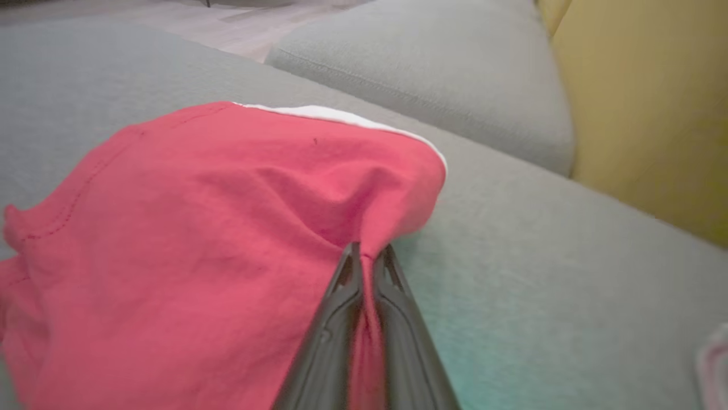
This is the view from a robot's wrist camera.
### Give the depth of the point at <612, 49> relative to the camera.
Around 47.5 centimetres.

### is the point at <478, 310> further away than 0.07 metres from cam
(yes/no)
Yes.

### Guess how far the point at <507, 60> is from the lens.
Around 49.8 centimetres.

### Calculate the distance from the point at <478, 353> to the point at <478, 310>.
Around 2.1 centimetres.

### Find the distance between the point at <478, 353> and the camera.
Around 12.2 centimetres.

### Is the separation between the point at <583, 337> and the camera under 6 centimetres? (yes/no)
No.

